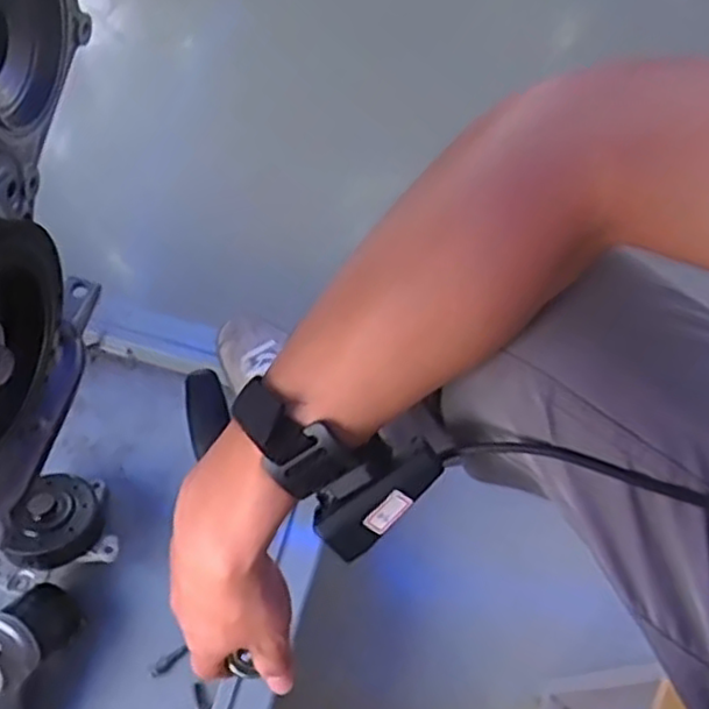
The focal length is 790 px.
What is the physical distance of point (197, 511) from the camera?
0.375 meters

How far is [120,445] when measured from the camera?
89.8 cm

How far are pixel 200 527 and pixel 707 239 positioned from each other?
0.246m

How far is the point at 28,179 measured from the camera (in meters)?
0.445

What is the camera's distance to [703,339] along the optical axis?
0.386 meters

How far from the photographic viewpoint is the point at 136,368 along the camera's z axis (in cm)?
95.7

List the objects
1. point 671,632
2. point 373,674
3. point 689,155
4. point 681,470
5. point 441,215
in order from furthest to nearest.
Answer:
1. point 373,674
2. point 671,632
3. point 681,470
4. point 441,215
5. point 689,155

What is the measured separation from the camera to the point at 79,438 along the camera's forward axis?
2.956 feet

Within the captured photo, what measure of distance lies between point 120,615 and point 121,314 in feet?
1.159

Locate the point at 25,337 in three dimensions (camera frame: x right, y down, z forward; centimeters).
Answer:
(-18.7, -1.0, 43.6)

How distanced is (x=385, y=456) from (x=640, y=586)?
0.147 meters

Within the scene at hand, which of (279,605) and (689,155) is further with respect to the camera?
(279,605)

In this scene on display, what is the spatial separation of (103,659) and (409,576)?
0.345 metres

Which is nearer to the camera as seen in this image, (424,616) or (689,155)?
(689,155)

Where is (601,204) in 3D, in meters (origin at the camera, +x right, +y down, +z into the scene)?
(0.090, -0.055, 0.308)

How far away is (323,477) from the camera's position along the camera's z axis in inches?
13.96

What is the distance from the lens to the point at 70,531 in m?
0.767

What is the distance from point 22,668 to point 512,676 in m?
0.546

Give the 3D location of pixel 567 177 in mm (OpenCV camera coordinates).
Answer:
(78, -65, 310)

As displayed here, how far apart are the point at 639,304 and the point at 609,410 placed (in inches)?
1.97

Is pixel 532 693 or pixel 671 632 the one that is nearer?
pixel 671 632

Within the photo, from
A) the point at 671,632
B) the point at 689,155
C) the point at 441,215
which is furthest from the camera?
the point at 671,632

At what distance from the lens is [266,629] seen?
1.314 feet
